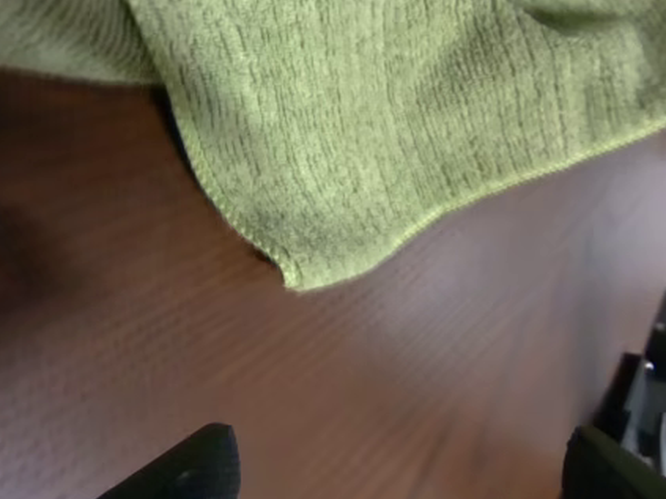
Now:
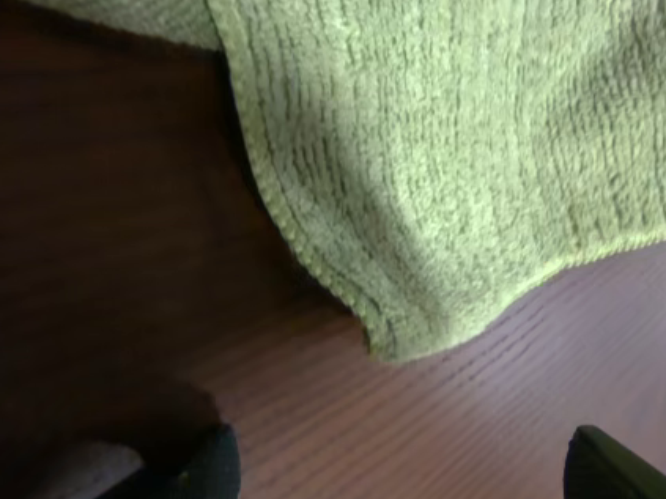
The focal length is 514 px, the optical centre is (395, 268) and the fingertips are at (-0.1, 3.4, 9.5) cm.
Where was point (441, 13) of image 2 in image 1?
[316, 35]
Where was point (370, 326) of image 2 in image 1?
[282, 266]
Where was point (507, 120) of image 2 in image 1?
[382, 103]
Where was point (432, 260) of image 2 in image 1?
[332, 215]
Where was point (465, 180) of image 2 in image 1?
[353, 152]
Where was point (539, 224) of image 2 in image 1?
[419, 180]
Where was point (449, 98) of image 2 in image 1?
[331, 93]
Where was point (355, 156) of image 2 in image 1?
[263, 145]
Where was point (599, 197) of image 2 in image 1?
[463, 155]
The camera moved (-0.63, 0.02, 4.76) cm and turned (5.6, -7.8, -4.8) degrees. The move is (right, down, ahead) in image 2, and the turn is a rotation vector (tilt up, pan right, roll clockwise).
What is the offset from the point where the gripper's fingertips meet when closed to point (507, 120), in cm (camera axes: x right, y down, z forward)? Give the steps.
Same point in image 1: (382, 103)
Lens distortion: small
Corrected for the turn = (382, 103) rotated by (-5.6, 7.8, 4.8) degrees = (463, 158)
Shift in x = 463 - 507 = -44 px
Pixels from centre = 463 - 395 = 68 px
Depth = (focal length · move right - pixels from centre · move ahead) / shift = (514 · (-0.63) - 68 · 4.76) / (-44) = (-323.82 - 323.68) / (-44) = -647.5 / (-44) = 14.7 cm
Right of the camera = (x - centre x) · depth / focal length = (507 - 395) · 14.7 / 514 = 3.2 cm
Down from the camera = (y - centre y) · depth / focal length = (120 - 268) · 14.7 / 514 = -4.2 cm
From the fingertips = (right, down, depth) - fingertips = (3.2, -4.2, 14.7) - (-0.1, 3.4, 9.5) = (3.3, -7.6, 5.2) cm
Between the fingers? no
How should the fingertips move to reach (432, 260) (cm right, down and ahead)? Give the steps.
Same point in image 1: (332, 215)
Lens distortion: small
Corrected for the turn = (332, 215) rotated by (-5.6, 7.8, 4.8) degrees = (405, 264)
Shift in x = 405 - 432 = -27 px
Pixels from centre = 405 - 395 = 10 px
Depth = (focal length · move right - pixels from centre · move ahead) / shift = (514 · (-0.63) - 10 · 4.76) / (-27) = (-323.82 - 47.6) / (-27) = -371.42 / (-27) = 13.8 cm
Right of the camera = (x - centre x) · depth / focal length = (432 - 395) · 13.8 / 514 = 1.0 cm
Down from the camera = (y - centre y) · depth / focal length = (260 - 268) · 13.8 / 514 = -0.2 cm
From the fingertips = (right, down, depth) - fingertips = (1.0, -0.2, 13.8) - (-0.1, 3.4, 9.5) = (1.1, -3.6, 4.3) cm
Between the fingers? no
